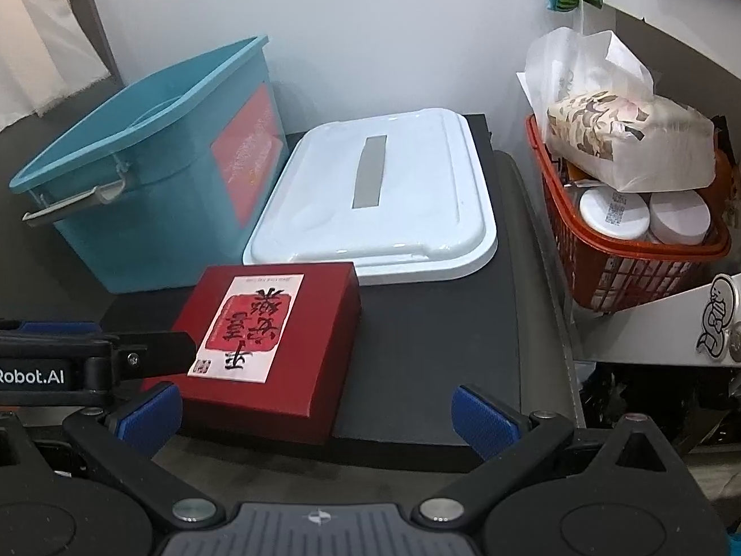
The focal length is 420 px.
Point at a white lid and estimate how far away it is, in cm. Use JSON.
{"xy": [389, 196], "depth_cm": 34.0}
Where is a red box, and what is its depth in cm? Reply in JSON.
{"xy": [295, 405], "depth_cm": 19.7}
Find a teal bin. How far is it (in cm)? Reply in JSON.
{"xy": [156, 188], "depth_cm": 27.5}
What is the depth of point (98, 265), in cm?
34.7
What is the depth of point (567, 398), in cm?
25.3
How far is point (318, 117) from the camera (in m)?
0.53
